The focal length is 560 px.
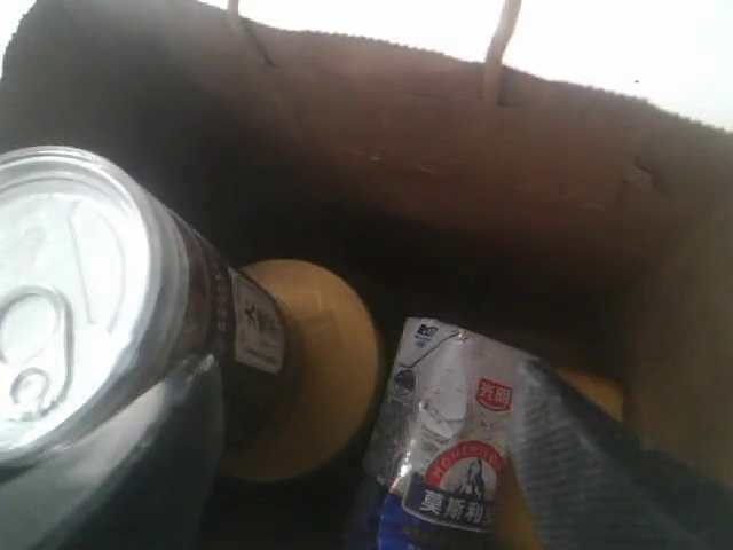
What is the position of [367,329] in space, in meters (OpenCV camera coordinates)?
(0.001, 0.031, 0.223)

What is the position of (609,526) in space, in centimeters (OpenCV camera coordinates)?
(3.3, 3.7, 7.6)

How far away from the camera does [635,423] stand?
20.2cm

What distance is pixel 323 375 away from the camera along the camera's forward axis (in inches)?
8.54

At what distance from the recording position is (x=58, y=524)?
6.1 centimetres

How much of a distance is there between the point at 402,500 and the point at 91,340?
0.419 feet

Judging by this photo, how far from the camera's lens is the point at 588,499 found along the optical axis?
0.275 feet

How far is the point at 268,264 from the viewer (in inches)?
9.51

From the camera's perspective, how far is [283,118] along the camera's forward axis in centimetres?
20.3

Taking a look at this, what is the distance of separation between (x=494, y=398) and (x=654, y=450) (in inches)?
4.96

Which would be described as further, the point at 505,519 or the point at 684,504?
the point at 505,519

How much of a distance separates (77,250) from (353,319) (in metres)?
0.120

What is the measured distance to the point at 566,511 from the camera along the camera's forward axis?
3.60 inches

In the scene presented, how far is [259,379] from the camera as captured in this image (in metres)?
0.176

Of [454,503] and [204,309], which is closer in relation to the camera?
[204,309]

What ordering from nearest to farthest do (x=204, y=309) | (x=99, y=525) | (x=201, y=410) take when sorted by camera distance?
(x=99, y=525)
(x=201, y=410)
(x=204, y=309)

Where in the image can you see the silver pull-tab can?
(69, 298)

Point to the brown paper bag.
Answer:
(458,150)

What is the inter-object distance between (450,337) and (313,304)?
0.187 feet
